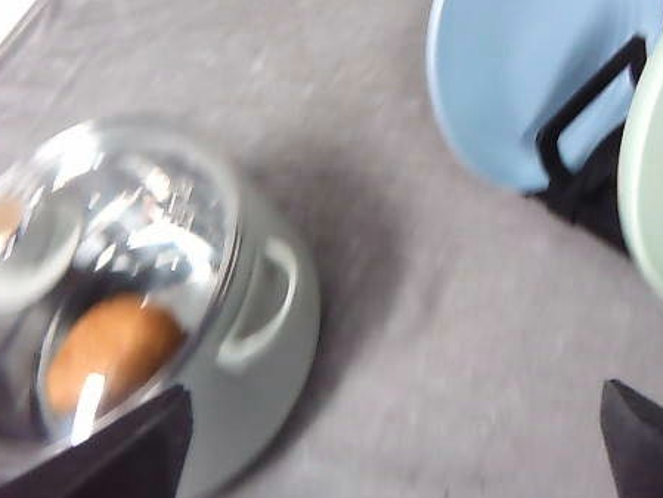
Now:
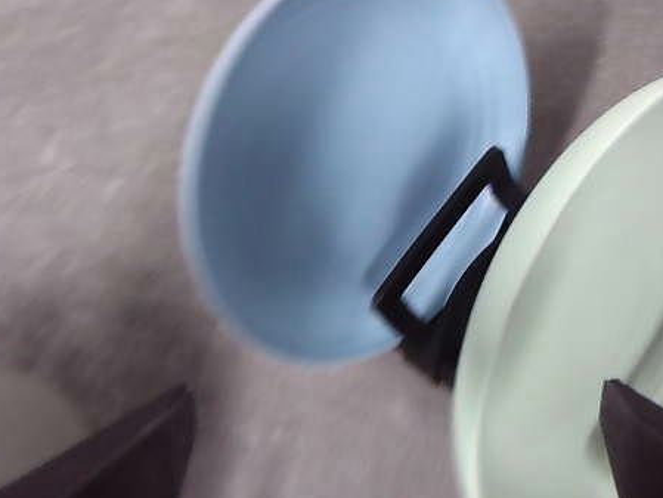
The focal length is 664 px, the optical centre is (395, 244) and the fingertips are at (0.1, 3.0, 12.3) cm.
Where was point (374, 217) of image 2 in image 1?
[538, 89]
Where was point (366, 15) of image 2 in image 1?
out of view
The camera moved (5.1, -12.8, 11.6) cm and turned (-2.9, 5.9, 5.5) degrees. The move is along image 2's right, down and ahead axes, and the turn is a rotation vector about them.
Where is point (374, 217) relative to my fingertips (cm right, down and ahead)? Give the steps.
In image 1: (538, 89)
Lens distortion: small
Corrected for the turn = (538, 89) rotated by (2.9, -5.9, -5.5) degrees = (452, 46)
Disparity in y = 46 − 217 = -171 px
Pixels from centre = 46 − 244 = -198 px
Depth = (focal length × move down − pixels from centre × move ahead) ÷ disparity = (664 × (-12.8) − (-198) × 11.6) ÷ (-171) = (-8499.2 − (-2296.8)) ÷ (-171) = -6202.4 ÷ (-171) = 36.3 cm
Right of the camera = (x − centre x) × depth ÷ focal length = (374 − 395) × 36.3 ÷ 664 = -1.1 cm
Down from the camera = (y − centre y) × depth ÷ focal length = (217 − 244) × 36.3 ÷ 664 = -1.5 cm
From the fingertips = (right, down, depth) − fingertips = (-1.1, -1.5, 36.3) − (0.1, 3.0, 12.3) = (-1.2, -4.5, 24.0) cm
Between the fingers? no
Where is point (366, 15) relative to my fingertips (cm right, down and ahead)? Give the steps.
In image 1: out of view, so can't triangulate
Estimated depth ≈ 30.1 cm
Right of the camera = (x − centre x) × depth ÷ focal length = (366 − 395) × 30.1 ÷ 664 = -1.3 cm
Down from the camera = (y − centre y) × depth ÷ focal length = (15 − 244) × 30.1 ÷ 664 = -10.4 cm
From the fingertips = (right, down, depth) − fingertips = (-1.3, -10.4, 30.1) − (0.1, 3.0, 12.3) = (-1.4, -13.4, 17.8) cm
Between the fingers? no
